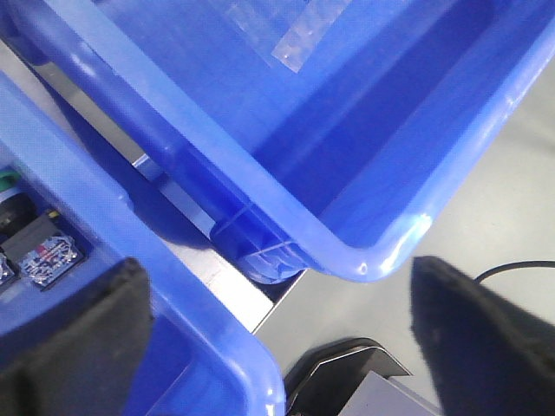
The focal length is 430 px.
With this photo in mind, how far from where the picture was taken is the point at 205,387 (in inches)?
9.49

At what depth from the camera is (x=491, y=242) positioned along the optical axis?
49.06 inches

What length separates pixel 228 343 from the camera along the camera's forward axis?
166 mm

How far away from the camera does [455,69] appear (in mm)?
429

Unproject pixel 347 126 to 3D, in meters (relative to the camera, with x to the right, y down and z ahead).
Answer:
(0.064, -0.059, 0.394)

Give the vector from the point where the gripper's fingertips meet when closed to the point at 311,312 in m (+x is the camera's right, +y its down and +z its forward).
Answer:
(0.082, 0.262, 0.921)

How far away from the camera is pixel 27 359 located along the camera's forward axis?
0.217 feet

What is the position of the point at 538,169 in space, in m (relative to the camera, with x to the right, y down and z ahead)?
(0.816, -0.067, 1.355)

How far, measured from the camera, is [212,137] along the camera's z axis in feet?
0.588

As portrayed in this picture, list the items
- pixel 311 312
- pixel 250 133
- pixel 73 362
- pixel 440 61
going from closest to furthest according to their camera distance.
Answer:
pixel 73 362 → pixel 250 133 → pixel 440 61 → pixel 311 312

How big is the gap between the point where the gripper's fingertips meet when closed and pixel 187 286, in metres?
0.061

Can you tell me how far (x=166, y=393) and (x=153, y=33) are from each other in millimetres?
274

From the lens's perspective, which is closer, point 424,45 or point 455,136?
point 455,136

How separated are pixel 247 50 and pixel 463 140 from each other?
0.708ft

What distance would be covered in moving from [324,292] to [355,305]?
0.277 ft

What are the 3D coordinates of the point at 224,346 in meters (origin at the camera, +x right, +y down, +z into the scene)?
(-0.021, 0.060, 0.166)

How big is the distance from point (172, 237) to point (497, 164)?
4.186ft

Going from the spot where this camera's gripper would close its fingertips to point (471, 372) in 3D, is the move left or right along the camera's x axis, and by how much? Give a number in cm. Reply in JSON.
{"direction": "right", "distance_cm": 3.1}

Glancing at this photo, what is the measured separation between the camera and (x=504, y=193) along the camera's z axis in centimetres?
130.5

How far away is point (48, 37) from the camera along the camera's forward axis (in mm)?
185

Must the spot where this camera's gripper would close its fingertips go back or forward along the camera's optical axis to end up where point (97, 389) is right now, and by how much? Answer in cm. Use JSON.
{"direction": "back", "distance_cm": 4.9}

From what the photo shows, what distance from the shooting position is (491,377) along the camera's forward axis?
62mm

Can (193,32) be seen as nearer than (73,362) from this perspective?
No

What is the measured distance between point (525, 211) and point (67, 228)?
4.440 ft

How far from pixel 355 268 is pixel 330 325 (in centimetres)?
90.6

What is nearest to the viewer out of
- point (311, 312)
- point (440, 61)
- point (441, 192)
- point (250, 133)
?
point (441, 192)
